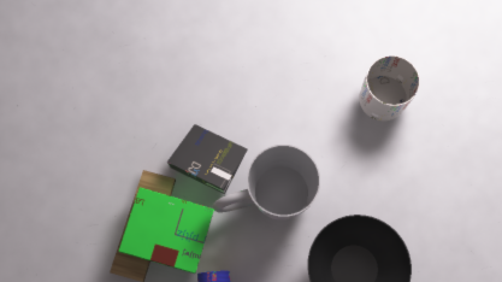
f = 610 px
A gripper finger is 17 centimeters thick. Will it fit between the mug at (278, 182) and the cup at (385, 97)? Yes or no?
No
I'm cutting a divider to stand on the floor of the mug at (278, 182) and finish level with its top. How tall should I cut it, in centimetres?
Approximately 6 centimeters
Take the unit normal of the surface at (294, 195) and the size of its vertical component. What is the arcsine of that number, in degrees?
Approximately 90 degrees
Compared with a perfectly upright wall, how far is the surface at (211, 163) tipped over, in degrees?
Approximately 63 degrees
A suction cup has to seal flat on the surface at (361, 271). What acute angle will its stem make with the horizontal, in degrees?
Approximately 90 degrees
